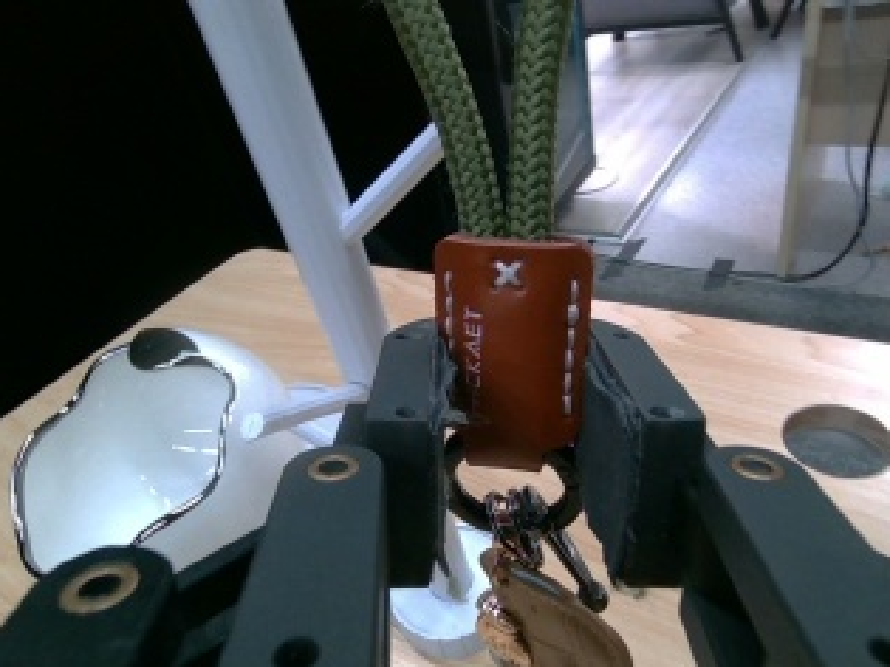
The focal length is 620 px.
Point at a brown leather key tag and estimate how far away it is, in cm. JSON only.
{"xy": [512, 284], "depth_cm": 8.3}
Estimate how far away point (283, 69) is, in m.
0.142
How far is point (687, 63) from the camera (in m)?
2.777
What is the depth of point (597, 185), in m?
1.996
